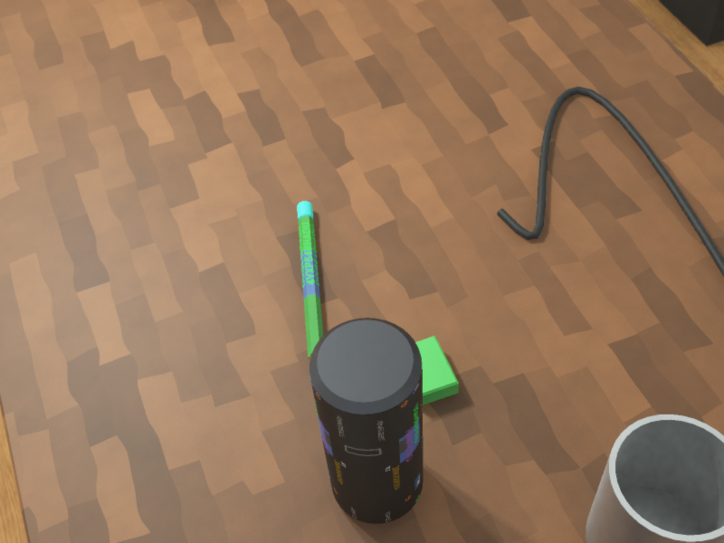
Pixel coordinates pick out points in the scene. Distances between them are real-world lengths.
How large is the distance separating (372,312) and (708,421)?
0.22 metres

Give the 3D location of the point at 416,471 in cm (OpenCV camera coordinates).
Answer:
(2.9, 10.7, 49.2)

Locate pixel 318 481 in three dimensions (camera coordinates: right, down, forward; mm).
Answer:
(-26, 122, 537)

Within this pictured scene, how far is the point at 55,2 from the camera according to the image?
83.7 cm

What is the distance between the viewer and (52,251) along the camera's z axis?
0.66 m

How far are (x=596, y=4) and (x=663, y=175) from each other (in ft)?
0.68

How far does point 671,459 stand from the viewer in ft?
1.60

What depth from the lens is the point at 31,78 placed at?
774 millimetres

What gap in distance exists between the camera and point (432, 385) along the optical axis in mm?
556

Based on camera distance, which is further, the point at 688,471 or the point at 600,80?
the point at 600,80

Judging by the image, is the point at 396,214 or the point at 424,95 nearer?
the point at 396,214

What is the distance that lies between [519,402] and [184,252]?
25.5 centimetres

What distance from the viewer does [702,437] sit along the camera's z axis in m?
0.46

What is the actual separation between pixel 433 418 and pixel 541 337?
0.299 feet

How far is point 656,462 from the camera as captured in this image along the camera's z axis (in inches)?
19.49

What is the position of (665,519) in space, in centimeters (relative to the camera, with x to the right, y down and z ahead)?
(16.7, 13.7, 50.8)

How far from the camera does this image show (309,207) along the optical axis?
2.150 feet

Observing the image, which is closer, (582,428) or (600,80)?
(582,428)

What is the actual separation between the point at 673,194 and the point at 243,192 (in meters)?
0.31

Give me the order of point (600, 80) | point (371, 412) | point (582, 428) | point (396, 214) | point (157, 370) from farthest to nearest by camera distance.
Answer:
point (600, 80) > point (396, 214) > point (157, 370) > point (582, 428) > point (371, 412)

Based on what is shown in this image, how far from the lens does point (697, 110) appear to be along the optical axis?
2.317 feet

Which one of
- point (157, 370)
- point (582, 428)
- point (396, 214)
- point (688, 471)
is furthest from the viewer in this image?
point (396, 214)

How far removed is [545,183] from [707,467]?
0.26 metres
